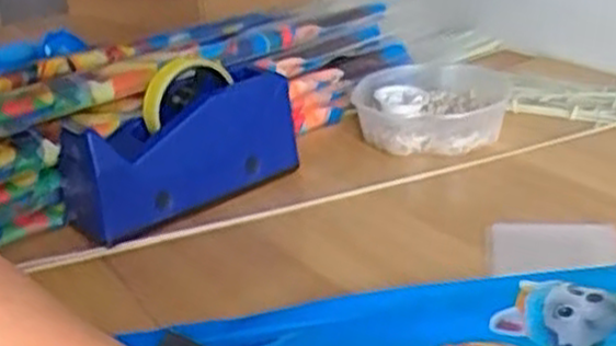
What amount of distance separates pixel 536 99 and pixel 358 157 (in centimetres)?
21.6

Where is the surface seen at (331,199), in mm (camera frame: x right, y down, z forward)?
(21, 24, 763)

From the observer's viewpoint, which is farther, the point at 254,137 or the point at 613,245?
the point at 254,137

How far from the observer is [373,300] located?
58.3 centimetres

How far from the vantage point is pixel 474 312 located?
1.860 feet

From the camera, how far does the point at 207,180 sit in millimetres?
763

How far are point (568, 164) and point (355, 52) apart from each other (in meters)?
0.305

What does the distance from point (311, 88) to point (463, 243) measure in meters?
0.314

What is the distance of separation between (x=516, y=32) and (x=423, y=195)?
595mm

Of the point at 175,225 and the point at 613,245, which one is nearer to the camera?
the point at 613,245

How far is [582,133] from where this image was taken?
0.839 meters

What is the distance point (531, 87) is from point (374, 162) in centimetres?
23.3

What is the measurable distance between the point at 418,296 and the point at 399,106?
0.967ft

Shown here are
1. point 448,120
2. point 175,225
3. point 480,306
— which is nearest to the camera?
point 480,306

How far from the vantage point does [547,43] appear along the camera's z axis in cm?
123.8

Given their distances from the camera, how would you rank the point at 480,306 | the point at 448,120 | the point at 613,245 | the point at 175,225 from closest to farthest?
the point at 480,306 < the point at 613,245 < the point at 175,225 < the point at 448,120

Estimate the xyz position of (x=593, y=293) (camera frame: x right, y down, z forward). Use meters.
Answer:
(0.191, 0.081, 0.565)

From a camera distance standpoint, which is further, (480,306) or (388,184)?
(388,184)

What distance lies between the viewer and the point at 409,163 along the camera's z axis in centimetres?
81.5

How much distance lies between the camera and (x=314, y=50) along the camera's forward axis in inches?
36.50

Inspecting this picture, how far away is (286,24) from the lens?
97.3cm

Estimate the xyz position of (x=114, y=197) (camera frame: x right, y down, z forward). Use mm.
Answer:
(-157, 20, 701)

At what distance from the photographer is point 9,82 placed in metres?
0.899
